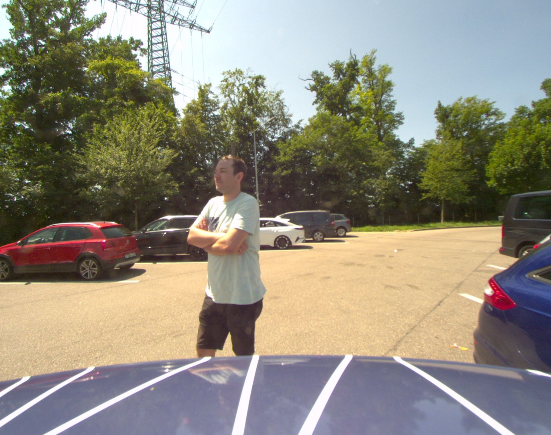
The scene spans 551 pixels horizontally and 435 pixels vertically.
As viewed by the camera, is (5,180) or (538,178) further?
(538,178)

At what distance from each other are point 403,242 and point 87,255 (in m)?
14.3

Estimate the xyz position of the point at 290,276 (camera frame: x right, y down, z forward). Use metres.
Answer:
(0.39, 1.58, 7.39)

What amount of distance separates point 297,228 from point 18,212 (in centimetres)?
1896

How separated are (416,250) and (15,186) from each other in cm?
2516

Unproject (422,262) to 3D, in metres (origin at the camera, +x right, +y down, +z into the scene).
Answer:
(4.65, 1.43, 9.09)

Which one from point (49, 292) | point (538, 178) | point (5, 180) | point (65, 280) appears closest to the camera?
point (49, 292)

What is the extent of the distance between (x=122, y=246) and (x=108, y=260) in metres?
0.58

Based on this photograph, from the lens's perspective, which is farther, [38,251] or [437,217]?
[437,217]

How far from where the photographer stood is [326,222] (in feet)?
48.6

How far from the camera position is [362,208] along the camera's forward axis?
32.4m

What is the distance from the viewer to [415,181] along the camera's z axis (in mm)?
34801

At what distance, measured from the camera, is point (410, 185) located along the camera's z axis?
3934 cm

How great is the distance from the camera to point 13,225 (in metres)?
17.1

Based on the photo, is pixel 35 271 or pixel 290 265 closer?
pixel 35 271

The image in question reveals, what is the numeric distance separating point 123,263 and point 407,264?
27.4 feet

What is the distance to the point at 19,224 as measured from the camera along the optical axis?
17.6 m

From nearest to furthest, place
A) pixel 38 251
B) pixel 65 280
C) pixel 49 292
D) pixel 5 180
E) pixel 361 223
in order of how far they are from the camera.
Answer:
pixel 49 292 → pixel 38 251 → pixel 65 280 → pixel 5 180 → pixel 361 223

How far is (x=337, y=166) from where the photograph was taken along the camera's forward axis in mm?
28429

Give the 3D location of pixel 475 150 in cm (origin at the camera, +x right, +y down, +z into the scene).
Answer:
(2605, -881, 3793)

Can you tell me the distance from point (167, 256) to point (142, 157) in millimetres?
10075

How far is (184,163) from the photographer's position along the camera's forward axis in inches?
965

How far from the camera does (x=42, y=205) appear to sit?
1961 centimetres
